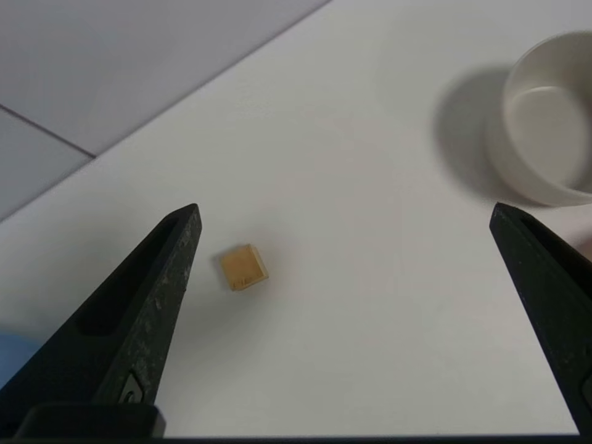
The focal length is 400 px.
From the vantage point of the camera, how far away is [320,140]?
32.2 centimetres

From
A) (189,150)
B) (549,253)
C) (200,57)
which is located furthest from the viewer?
(189,150)

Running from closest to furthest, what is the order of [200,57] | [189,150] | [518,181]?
[518,181] → [200,57] → [189,150]

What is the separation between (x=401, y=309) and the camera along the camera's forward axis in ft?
0.950

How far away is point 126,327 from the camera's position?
75mm

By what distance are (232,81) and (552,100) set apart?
0.853ft

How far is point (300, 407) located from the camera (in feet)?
0.936

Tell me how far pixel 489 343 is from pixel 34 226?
1.217 feet

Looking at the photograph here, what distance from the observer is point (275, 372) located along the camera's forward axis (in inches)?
11.50

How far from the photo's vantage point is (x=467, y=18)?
1.072ft

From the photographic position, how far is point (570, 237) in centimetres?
28.4

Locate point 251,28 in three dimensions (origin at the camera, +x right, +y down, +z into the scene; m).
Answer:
(-0.035, -0.154, 0.318)

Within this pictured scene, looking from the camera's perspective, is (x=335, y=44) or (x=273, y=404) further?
(x=335, y=44)

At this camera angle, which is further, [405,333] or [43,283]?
[43,283]

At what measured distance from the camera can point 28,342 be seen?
30.6cm

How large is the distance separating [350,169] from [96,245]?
0.703 feet

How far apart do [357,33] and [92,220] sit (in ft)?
0.891

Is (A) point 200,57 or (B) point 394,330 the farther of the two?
(A) point 200,57

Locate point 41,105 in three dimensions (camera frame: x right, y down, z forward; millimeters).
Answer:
(-165, -76, 265)

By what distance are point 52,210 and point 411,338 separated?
0.308 metres

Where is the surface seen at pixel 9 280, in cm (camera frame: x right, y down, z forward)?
(-23.3, 4.8, 33.2)

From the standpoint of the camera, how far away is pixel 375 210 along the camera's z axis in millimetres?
306

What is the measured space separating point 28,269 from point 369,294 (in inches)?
10.87
